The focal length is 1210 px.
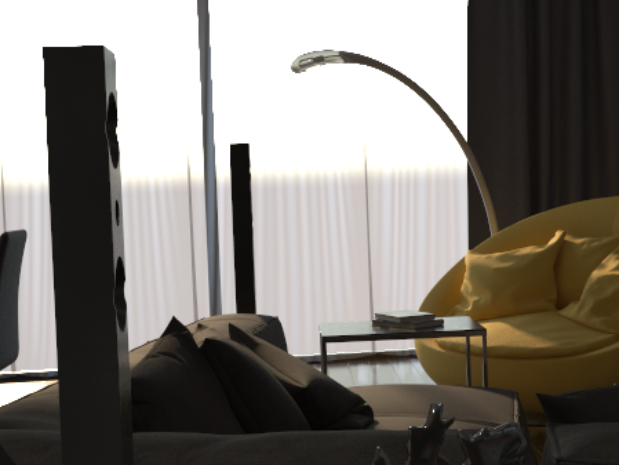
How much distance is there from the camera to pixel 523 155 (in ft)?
24.0

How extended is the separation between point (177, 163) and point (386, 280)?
1.49 metres

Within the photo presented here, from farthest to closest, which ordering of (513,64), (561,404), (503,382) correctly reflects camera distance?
(513,64)
(503,382)
(561,404)

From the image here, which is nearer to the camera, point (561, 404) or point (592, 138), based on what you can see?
point (561, 404)

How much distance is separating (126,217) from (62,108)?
607cm

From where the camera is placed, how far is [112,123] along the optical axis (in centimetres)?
156

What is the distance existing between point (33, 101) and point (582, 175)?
3.35 m

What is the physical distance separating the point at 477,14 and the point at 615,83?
952 millimetres

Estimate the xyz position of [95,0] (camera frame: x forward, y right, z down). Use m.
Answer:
(7.46, -1.28, -1.40)

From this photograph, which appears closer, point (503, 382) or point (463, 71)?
point (503, 382)

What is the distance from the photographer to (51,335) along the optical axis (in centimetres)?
745

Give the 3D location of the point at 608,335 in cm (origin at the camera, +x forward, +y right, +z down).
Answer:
(520, 130, 45)

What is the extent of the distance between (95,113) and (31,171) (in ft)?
19.8

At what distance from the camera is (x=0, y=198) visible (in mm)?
7391

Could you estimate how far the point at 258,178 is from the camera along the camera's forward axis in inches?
297

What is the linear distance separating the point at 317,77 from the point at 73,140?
619cm

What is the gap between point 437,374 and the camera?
5659mm

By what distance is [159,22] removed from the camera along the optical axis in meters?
7.43

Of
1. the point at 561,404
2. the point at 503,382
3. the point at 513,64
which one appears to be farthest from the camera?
the point at 513,64

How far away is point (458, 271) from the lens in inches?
247

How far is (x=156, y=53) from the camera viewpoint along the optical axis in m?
7.49

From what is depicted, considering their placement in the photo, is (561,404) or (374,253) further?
(374,253)

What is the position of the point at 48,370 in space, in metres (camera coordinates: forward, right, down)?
(7.44, -1.56, 0.83)
